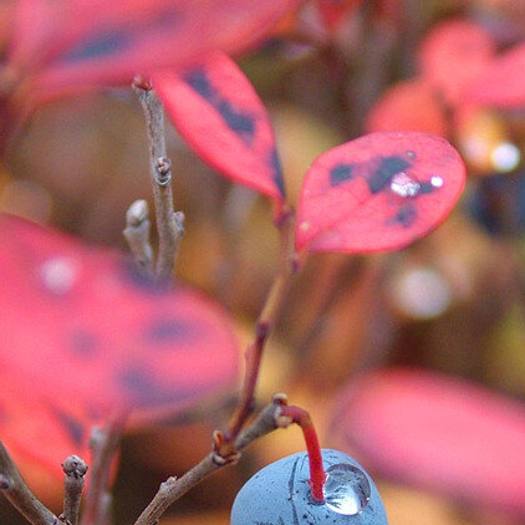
From the spotted red leaf located at 72,339, how far is the brown twig located at 159,181? No need to be exact. Tell me briefly. approx 0.02 m
Guess how far the spotted red leaf located at 72,339 is from the lens. No need to be exact. Tell me briefly. Somewhere near 0.06 m.
Compute the depth of the red stem of berry located at 311,450 in camera coordinates. No need to be exact. Tell me briefly. Estimated at 0.08 m.
